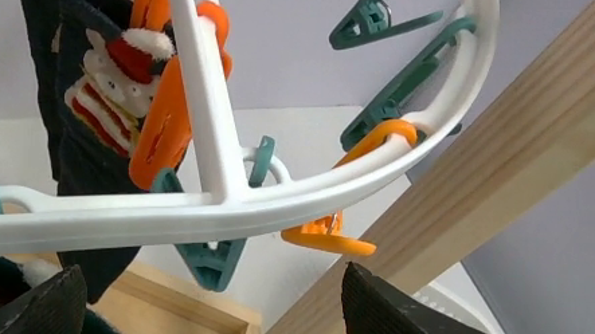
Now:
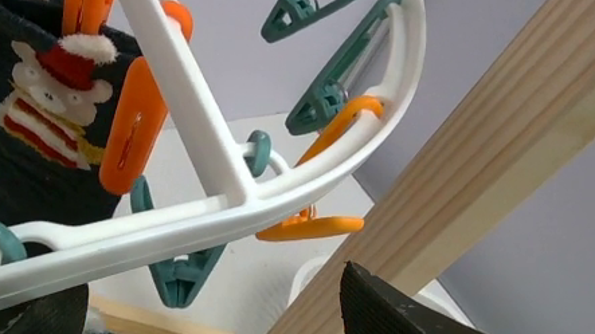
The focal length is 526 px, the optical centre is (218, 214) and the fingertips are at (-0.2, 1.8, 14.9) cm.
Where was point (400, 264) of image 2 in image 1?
[402, 259]
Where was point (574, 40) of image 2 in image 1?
[586, 63]
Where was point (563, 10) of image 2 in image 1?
[583, 32]
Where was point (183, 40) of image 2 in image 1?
[214, 43]
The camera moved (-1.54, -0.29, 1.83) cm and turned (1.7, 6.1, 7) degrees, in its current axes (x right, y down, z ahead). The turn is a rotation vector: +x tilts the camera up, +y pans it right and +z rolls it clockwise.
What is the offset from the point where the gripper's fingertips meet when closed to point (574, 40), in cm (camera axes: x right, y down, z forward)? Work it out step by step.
Same point in image 1: (586, 63)
Lens distortion: small
With the camera's turn undone = (586, 63) rotated by (-1.7, -6.1, -7) degrees = (487, 51)
Disparity in x = 487 - 574 = -87 px
Pixels from centre = 487 - 218 = 269 px
Depth = (focal length * move right - pixels from centre * move ahead) / disparity = (526 * (-1.54) - 269 * 1.83) / (-87) = (-810.04 - 492.27) / (-87) = -1302.31 / (-87) = 15.0 cm
Right of the camera = (x - centre x) * depth / focal length = (574 - 218) * 15.0 / 526 = 10.2 cm
Down from the camera = (y - centre y) * depth / focal length = (40 - 214) * 15.0 / 526 = -5.0 cm
Offset = (right, down, depth) - fingertips = (10.2, -5.0, 15.0) - (-0.2, 1.8, 14.9) = (10.4, -6.8, 0.1) cm
Between the fingers? no
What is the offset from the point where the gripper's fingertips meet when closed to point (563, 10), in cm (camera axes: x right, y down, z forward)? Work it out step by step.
Same point in image 1: (583, 32)
Lens distortion: small
With the camera's turn undone = (583, 32) rotated by (-1.7, -6.1, -7) degrees = (481, 23)
Disparity in x = 481 - 563 = -82 px
Pixels from centre = 481 - 218 = 263 px
Depth = (focal length * move right - pixels from centre * move ahead) / disparity = (526 * (-1.54) - 263 * 1.83) / (-82) = (-810.04 - 481.29) / (-82) = -1291.33 / (-82) = 15.7 cm
Right of the camera ~ 10.4 cm
Down from the camera ~ -6.2 cm
Offset = (right, down, depth) - fingertips = (10.4, -6.2, 15.7) - (-0.2, 1.8, 14.9) = (10.6, -8.0, 0.8) cm
Between the fingers? no
